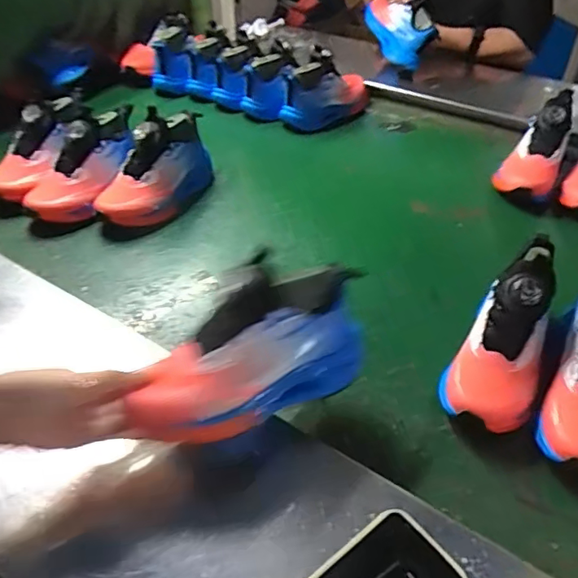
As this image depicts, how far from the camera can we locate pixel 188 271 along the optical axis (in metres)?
0.714

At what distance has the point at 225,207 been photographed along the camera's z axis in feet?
2.747

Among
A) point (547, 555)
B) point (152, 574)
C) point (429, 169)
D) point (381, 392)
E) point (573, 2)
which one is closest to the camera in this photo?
point (152, 574)

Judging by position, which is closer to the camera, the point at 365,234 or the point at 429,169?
the point at 365,234

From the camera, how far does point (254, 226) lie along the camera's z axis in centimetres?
79.3

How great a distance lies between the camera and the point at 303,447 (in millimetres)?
503

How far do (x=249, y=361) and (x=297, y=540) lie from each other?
0.479ft

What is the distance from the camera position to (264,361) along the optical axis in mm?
448

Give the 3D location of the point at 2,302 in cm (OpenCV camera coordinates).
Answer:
(-33.4, 1.6, 62.6)

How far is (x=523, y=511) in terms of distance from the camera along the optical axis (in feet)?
1.574

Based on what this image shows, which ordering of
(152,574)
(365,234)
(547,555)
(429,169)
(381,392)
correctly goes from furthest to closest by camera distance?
(429,169)
(365,234)
(381,392)
(547,555)
(152,574)

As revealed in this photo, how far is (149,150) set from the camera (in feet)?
2.550

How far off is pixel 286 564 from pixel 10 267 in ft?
1.606

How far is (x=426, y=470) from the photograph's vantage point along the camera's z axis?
50.3 cm

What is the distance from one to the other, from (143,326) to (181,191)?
26.4cm

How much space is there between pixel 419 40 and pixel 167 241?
0.673m

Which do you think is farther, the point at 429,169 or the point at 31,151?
the point at 429,169

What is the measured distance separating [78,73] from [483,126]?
796mm

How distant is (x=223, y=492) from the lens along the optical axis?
485 mm

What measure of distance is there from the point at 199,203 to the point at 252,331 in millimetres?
434

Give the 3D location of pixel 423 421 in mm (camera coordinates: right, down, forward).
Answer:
(138, 135, 548)

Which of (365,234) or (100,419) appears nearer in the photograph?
(100,419)

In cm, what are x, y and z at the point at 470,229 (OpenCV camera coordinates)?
(26.7, -8.8, 79.1)
